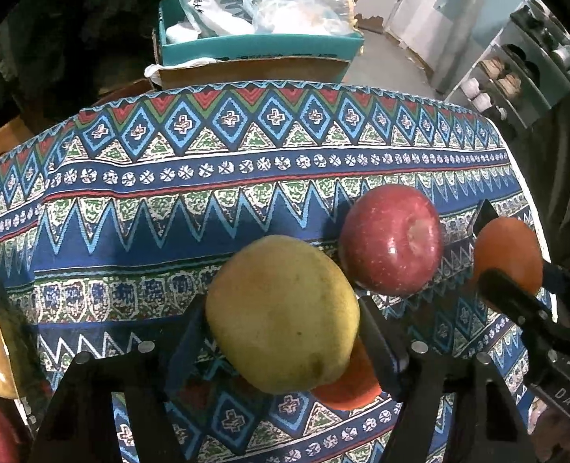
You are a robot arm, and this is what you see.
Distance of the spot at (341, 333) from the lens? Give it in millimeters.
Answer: 85
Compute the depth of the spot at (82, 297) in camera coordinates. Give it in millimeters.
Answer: 101
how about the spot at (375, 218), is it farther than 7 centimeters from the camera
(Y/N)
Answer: Y.
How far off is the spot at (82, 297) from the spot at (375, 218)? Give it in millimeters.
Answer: 173
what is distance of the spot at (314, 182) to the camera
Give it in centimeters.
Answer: 18.1
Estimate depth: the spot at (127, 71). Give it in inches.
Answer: 17.5
